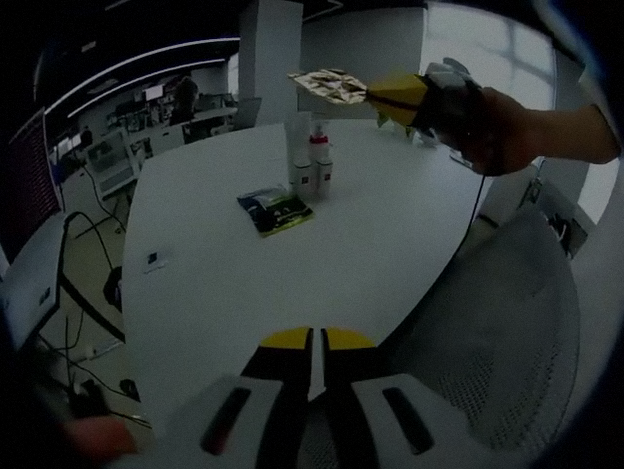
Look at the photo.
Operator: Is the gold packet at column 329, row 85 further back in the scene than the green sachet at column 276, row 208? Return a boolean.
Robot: false
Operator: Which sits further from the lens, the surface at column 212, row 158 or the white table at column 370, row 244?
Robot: It would be the surface at column 212, row 158.
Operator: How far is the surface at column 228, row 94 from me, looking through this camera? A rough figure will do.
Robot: 3076 mm from the camera.
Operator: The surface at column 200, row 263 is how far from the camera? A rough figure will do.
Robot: Somewhere near 298 mm.
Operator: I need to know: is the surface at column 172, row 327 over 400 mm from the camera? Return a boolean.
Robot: false
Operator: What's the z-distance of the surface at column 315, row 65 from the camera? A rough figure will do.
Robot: The depth is 2618 mm.
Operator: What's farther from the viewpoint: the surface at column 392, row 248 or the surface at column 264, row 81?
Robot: That's the surface at column 264, row 81.
